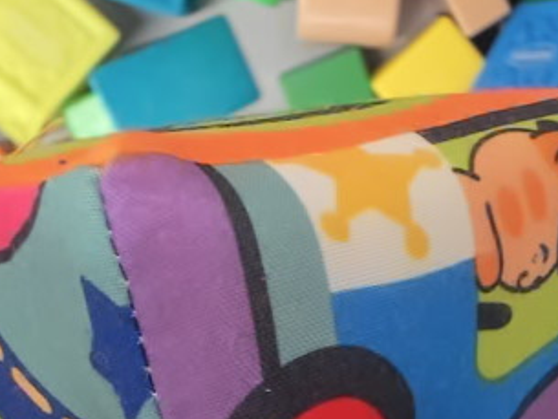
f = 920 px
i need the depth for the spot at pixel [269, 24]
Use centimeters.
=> It's about 47.1 centimeters away.
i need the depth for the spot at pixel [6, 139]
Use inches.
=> The depth is 18.6 inches.
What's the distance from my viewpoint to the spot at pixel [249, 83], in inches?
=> Its depth is about 18.5 inches.
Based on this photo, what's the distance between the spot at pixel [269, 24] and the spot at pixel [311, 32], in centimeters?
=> approx 4.1 centimeters
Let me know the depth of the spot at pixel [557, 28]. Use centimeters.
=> Looks like 40.2 centimeters.
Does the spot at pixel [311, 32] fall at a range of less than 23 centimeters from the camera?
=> No
